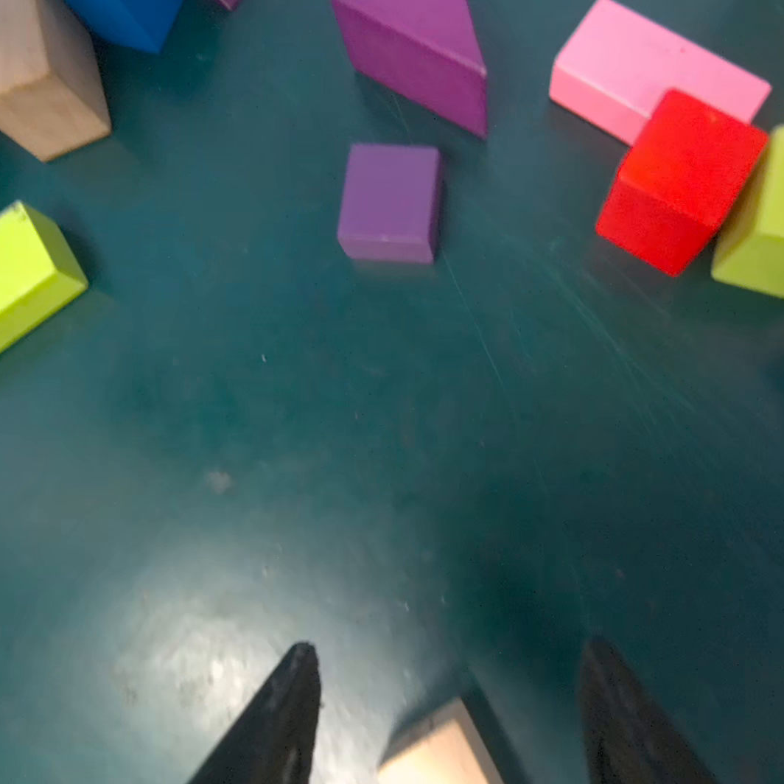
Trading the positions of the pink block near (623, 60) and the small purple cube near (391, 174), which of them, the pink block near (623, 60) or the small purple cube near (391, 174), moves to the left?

The pink block

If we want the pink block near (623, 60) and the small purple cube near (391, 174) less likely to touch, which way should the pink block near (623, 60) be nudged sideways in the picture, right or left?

Right

